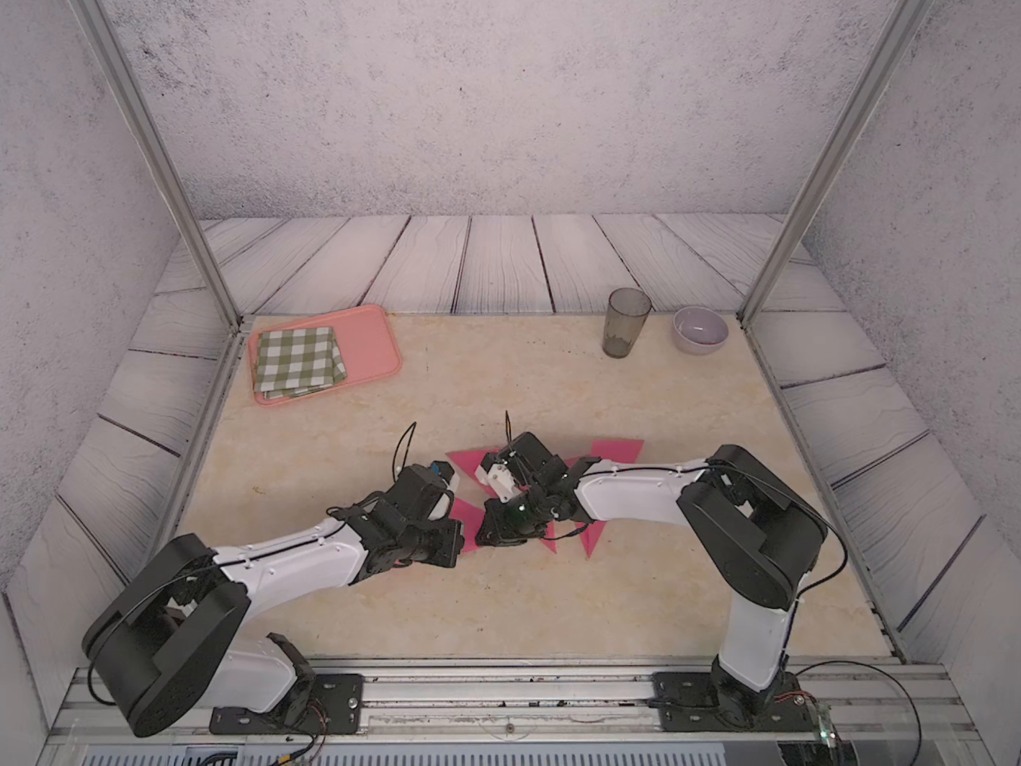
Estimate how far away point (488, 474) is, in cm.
88.0
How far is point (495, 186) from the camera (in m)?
1.043
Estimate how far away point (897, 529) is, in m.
0.861
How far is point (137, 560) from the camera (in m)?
0.923
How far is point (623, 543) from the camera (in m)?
0.892
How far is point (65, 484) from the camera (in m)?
0.740
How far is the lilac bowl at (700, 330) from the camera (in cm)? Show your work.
Endpoints: (671, 330), (728, 330)
Real size ≈ 11.8 cm
Size in pixels = 728 − 671 = 57 px
Focal length ≈ 540 px
Depth = focal length × real size ÷ size in pixels = 540 × 11.8 ÷ 57 = 111.8 cm
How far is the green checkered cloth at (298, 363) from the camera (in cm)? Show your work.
Endpoints: (255, 367), (342, 359)
Real size ≈ 18.2 cm
Size in pixels = √((342 − 255)² + (367 − 359)²) = 87 px
Depth = focal length × real size ÷ size in pixels = 540 × 18.2 ÷ 87 = 113.0 cm
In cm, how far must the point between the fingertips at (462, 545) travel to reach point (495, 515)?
9.6
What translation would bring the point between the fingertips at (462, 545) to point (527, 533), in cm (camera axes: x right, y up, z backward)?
9.7, 3.6, 5.4
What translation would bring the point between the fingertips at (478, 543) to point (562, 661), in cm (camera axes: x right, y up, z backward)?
12.1, -14.1, 9.6
